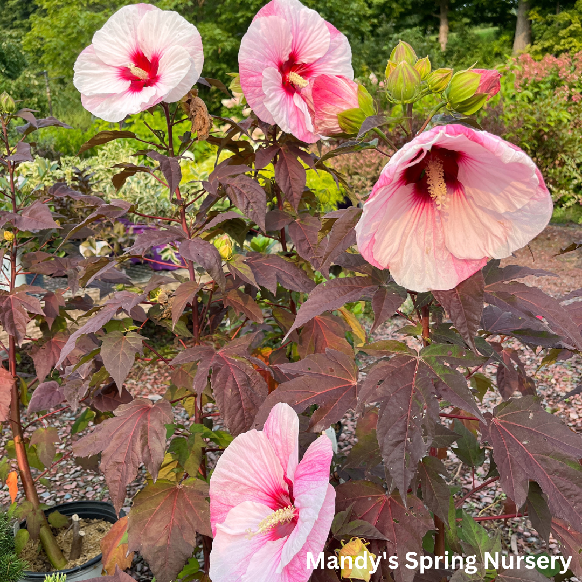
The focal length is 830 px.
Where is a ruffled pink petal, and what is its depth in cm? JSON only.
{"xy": [308, 493], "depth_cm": 72.6}
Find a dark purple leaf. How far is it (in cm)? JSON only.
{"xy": [317, 388], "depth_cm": 83.1}
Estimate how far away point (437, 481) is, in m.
0.861
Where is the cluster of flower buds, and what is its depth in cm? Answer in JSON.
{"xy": [437, 81], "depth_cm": 78.1}
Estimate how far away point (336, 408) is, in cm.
81.8
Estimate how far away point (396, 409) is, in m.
0.748
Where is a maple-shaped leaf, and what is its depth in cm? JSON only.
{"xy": [414, 403], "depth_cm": 75.5}
